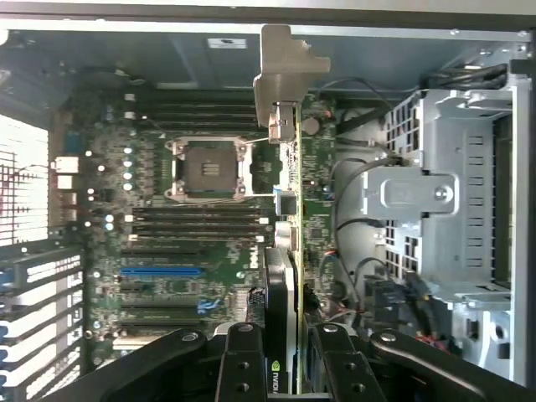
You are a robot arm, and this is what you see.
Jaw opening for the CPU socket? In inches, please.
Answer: 3.4
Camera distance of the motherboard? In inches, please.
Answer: 14.8
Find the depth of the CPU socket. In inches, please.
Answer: 14.8
